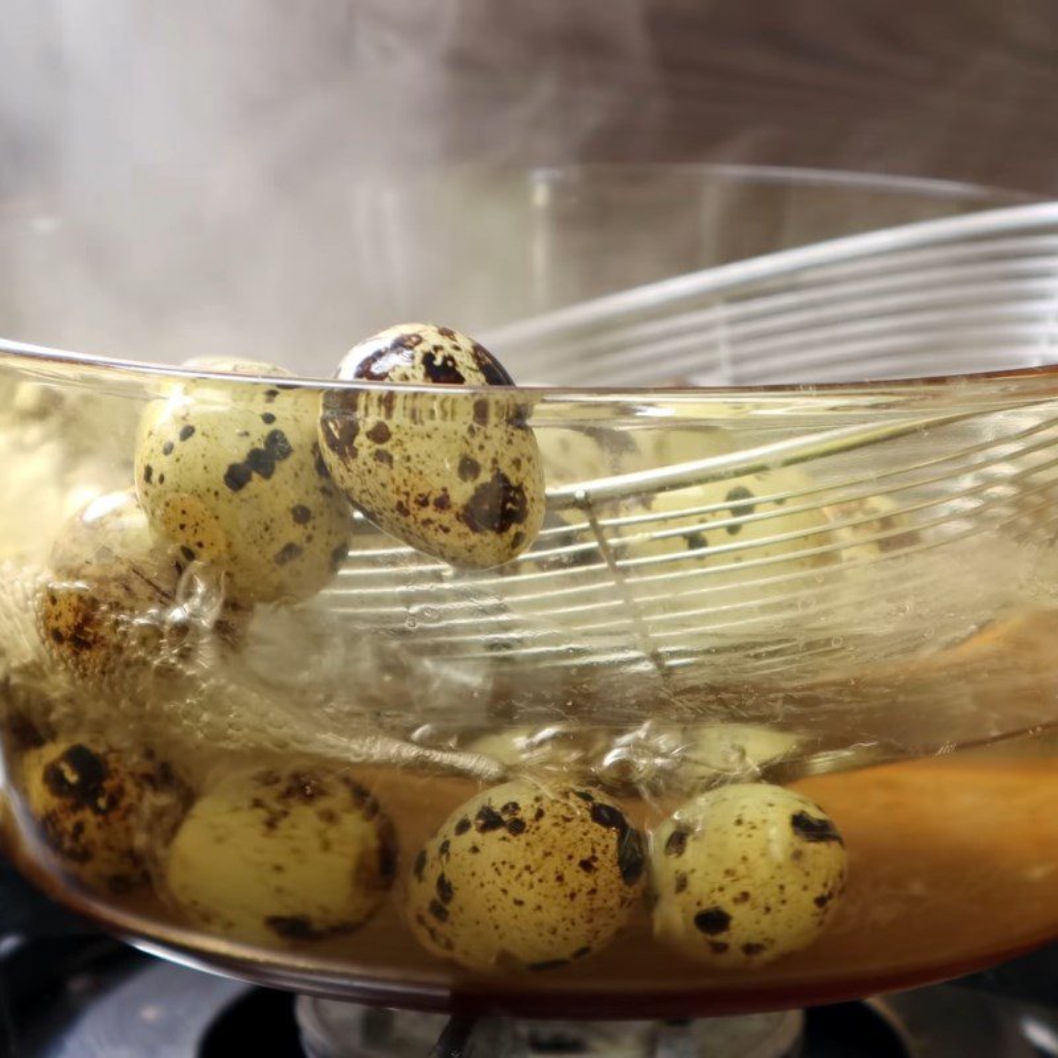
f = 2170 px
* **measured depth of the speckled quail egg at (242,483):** 27 centimetres
